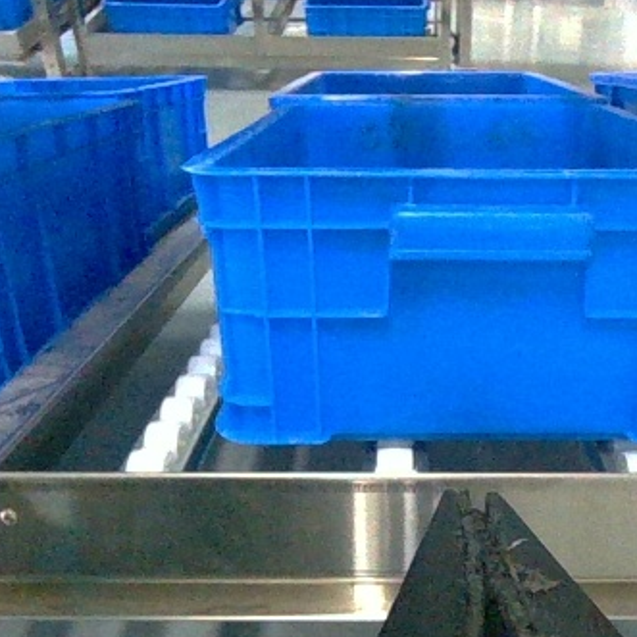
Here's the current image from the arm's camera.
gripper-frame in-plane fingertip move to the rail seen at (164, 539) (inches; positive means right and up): -6, -9
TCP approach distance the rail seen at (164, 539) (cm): 24
